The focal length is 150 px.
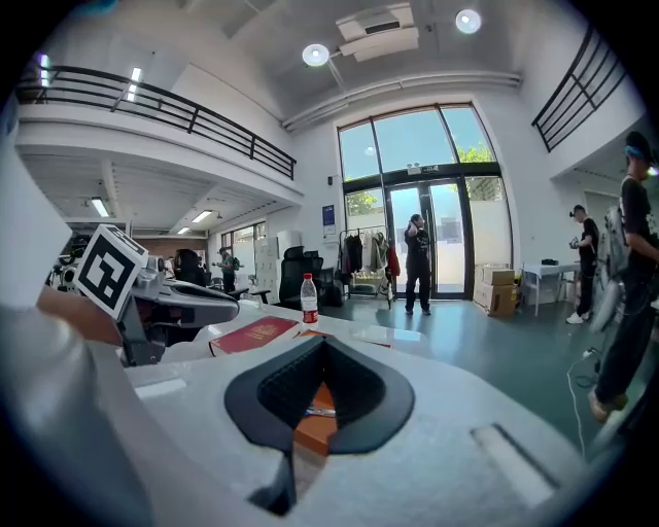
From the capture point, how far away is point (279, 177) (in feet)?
10.215

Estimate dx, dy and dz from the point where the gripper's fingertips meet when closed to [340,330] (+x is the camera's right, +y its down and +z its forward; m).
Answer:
(0.056, 0.221, 0.468)

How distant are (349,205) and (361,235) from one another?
0.888 metres

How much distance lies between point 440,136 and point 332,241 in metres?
3.413

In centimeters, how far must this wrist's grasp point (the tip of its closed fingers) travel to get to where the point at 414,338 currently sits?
53.1

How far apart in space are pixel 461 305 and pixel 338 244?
2.701m

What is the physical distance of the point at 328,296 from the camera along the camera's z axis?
2.983 meters

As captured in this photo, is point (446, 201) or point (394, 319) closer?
point (394, 319)

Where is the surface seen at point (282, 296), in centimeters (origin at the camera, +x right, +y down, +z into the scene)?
(-55.9, 45.2, 186.6)

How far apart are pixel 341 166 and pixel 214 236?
565.5cm

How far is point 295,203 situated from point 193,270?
3.061 meters

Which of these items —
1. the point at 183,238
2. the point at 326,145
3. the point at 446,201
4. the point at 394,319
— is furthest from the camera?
the point at 183,238

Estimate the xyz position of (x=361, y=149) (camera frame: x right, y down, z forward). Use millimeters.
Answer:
(823, -2666, 3227)

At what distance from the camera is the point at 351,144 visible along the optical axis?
10.928 ft

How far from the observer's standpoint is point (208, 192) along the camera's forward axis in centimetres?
250.6

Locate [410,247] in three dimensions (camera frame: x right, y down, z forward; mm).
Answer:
(1272, -203, 2224)

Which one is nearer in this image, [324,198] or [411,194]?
[411,194]

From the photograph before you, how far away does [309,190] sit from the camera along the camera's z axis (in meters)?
3.630

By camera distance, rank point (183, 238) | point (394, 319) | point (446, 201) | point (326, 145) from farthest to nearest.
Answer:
1. point (183, 238)
2. point (326, 145)
3. point (446, 201)
4. point (394, 319)

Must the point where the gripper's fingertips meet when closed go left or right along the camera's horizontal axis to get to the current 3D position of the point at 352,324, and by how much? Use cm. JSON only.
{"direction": "right", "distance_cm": 11.4}

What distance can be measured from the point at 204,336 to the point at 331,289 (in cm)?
255.4

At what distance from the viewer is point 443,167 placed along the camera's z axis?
241.5 centimetres

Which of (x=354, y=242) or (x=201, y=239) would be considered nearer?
(x=354, y=242)

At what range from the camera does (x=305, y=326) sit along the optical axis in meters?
0.566

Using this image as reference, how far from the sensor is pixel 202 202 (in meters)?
3.181

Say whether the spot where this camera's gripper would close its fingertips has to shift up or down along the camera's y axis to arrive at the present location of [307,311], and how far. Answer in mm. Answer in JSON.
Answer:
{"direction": "down", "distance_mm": 139}

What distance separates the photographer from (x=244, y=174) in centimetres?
241.5
